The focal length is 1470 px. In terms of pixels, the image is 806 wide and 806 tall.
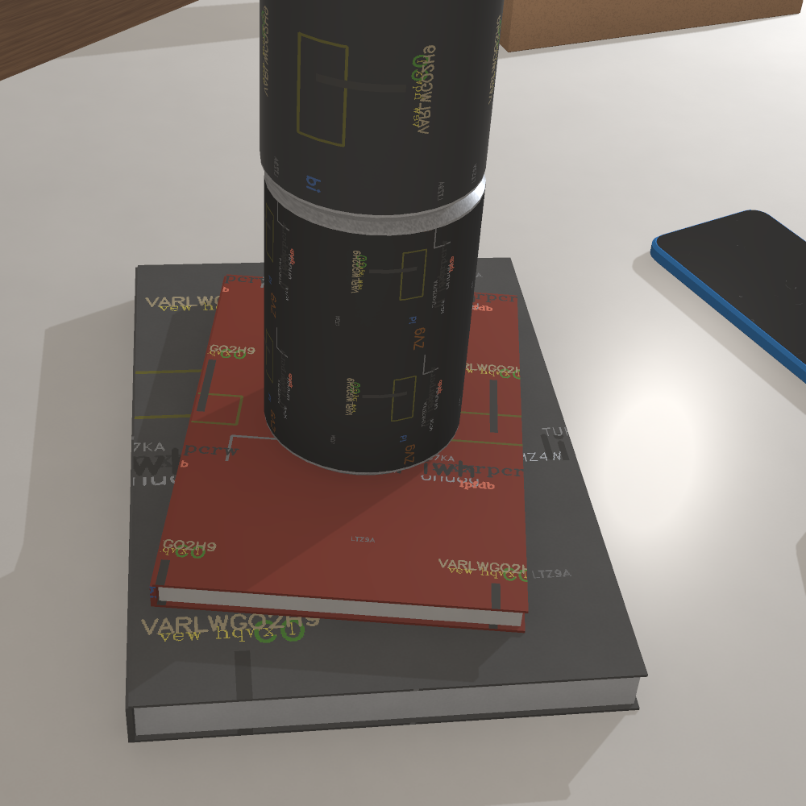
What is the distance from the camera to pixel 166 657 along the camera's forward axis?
1.551 feet

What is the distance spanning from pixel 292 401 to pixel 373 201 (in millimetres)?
96

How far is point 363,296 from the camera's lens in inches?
18.74

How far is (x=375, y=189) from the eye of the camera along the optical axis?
0.446 metres

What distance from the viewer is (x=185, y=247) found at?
69.1 cm

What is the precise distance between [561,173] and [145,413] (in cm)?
29.7

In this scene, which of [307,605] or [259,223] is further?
[259,223]

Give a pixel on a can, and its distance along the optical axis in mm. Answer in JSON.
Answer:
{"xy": [367, 332], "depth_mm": 485}

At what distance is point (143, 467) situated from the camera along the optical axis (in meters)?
0.543

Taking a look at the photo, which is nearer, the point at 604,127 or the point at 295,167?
the point at 295,167

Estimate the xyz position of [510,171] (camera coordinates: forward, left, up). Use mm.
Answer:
(764, -56, 121)

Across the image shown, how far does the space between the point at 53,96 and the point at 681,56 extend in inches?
14.59

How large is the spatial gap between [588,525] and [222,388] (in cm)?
14.9

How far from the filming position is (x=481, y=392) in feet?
1.877

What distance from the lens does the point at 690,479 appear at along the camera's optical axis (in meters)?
0.583

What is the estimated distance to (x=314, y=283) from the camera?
479 millimetres

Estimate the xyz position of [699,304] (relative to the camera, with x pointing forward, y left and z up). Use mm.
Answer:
(679, -137, 46)

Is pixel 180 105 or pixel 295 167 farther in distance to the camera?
pixel 180 105
